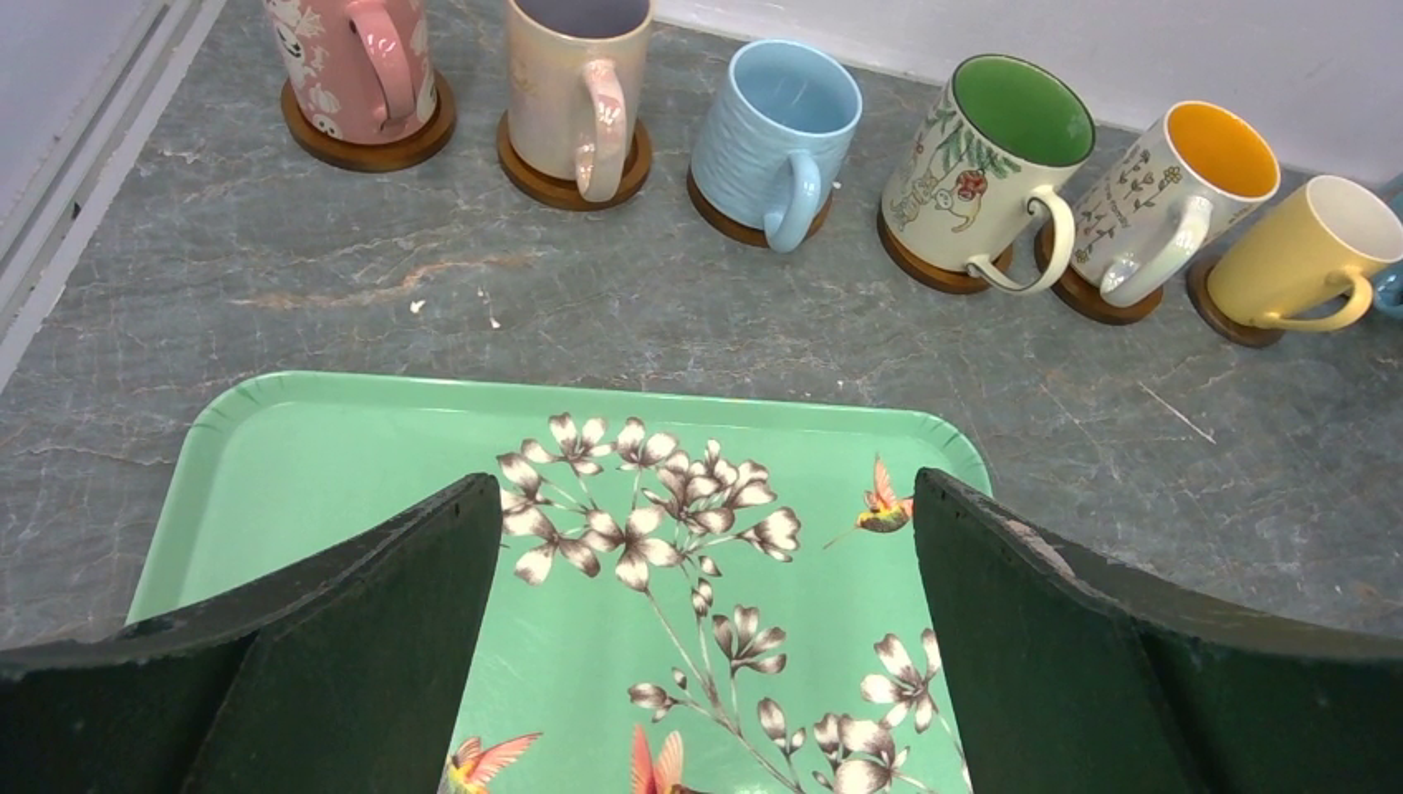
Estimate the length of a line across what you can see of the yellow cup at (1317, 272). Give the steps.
Actual size ≈ 9.6 cm
Opposite edges: (1264, 219), (1361, 316)
Size in pixels = sqrt((1361 - 1264)^2 + (316 - 219)^2) = 137 px
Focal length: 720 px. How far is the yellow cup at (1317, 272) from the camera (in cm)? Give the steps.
Distance = focal length * actual size / size in pixels = 720 * 9.6 / 137 = 50.5 cm
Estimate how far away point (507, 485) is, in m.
0.392
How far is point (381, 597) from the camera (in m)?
0.094
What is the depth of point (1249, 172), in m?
0.487
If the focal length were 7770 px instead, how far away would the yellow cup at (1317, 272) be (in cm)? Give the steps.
Distance = focal length * actual size / size in pixels = 7770 * 9.6 / 137 = 544.5 cm
